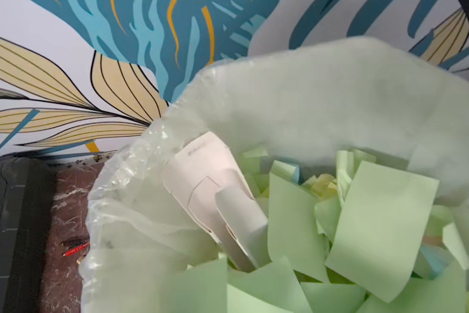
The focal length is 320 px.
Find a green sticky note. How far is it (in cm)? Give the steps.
Location: (389, 197)
Edges: (362, 286), (398, 171)
Apparent span = sqrt((398 - 362)**2 + (286 - 171)**2) = 121 px
Real span ~ 7.4 cm
Distance = focal length * real span / apparent span = 320 * 7.4 / 121 = 19.6 cm
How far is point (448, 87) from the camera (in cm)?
14.3
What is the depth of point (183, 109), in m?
0.191
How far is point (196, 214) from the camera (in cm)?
21.5
